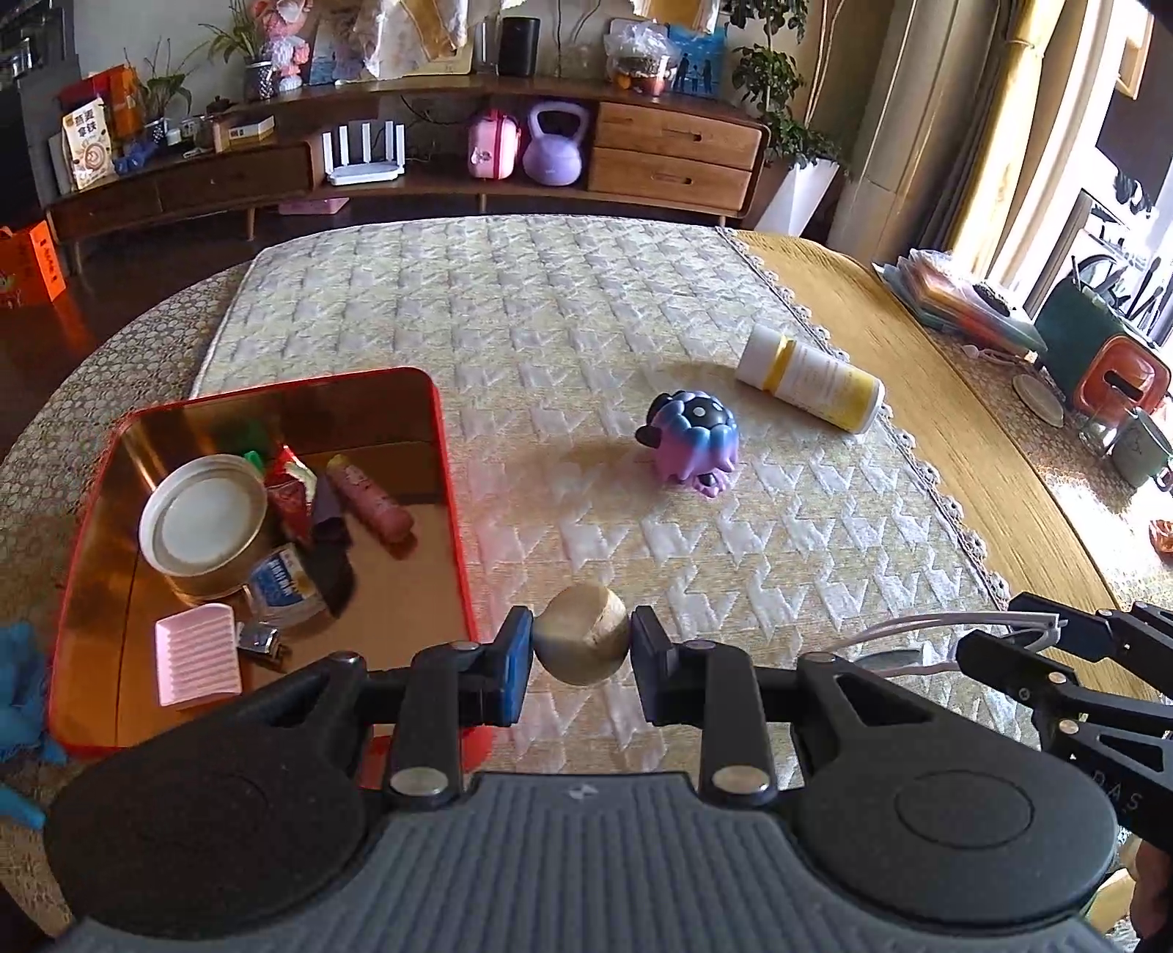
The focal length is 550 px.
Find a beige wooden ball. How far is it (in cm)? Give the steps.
Location: (581, 635)
Edges: (548, 671), (620, 599)
Apparent size = √((620 − 548)² + (671 − 599)²) = 102 px
Physical size ≈ 2.6 cm
Distance = focal length × physical size ÷ apparent size = 550 × 2.6 ÷ 102 = 14.0 cm
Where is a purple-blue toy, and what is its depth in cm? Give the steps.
Location: (693, 440)
Edges: (645, 420), (736, 457)
Apparent size = √((736 − 645)² + (457 − 420)²) = 98 px
Physical size ≈ 5.5 cm
Distance = focal length × physical size ÷ apparent size = 550 × 5.5 ÷ 98 = 30.9 cm
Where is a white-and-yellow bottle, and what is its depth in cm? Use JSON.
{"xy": [811, 378], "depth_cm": 34.8}
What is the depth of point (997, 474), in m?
0.372
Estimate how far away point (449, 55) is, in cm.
125.3
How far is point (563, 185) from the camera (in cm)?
144.2
